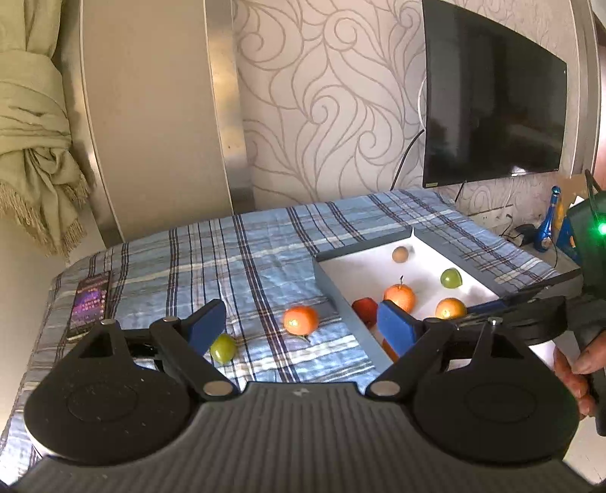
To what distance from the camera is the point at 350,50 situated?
22.71 inches

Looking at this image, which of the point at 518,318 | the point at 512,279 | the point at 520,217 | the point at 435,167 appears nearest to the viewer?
the point at 518,318

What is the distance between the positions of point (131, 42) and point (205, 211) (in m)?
0.429

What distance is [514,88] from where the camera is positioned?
2.106ft

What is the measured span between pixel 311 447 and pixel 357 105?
0.728 metres

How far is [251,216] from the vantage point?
21.46 inches

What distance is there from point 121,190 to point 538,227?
166.9 cm

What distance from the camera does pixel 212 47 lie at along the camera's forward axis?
451 millimetres

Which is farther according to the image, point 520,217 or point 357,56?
point 520,217

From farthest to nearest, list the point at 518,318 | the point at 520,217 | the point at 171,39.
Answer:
the point at 520,217 > the point at 171,39 > the point at 518,318

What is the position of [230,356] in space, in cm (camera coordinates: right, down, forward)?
(-7.7, 12.6, 27.5)

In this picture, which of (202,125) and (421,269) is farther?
(202,125)

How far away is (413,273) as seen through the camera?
0.384 metres

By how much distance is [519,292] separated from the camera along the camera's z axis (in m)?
0.204

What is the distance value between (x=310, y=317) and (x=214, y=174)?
420 mm

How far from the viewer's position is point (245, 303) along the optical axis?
36.0 cm

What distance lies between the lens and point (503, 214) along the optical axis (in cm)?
99.6

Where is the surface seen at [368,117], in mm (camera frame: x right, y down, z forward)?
(171, -312, 674)

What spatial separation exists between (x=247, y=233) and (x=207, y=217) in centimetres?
16.9

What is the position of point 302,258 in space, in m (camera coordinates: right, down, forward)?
(0.000, 0.032, 0.445)

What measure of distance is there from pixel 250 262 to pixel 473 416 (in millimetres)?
419

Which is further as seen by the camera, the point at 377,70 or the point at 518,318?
the point at 377,70

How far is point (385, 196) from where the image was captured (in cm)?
61.6
